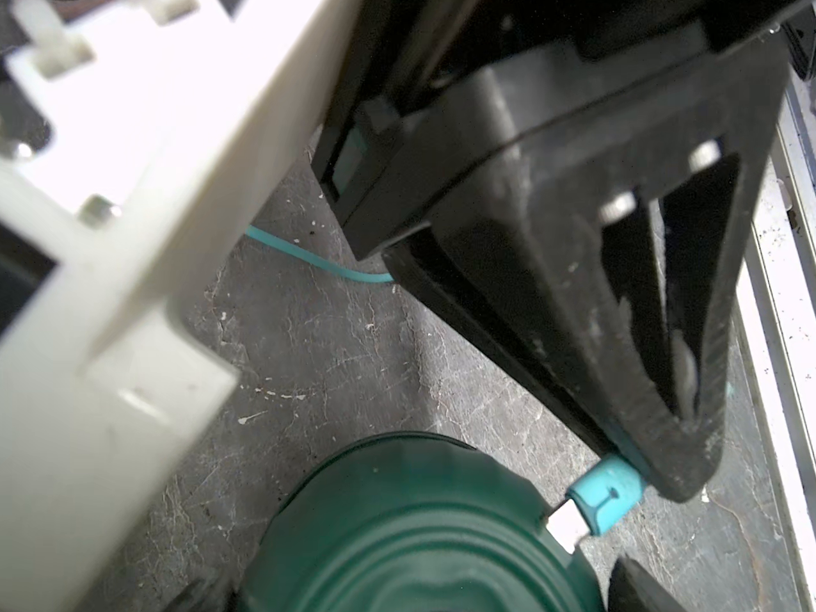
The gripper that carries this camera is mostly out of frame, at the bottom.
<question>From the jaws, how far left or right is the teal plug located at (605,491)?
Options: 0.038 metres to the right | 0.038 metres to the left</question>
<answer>0.038 metres to the right</answer>
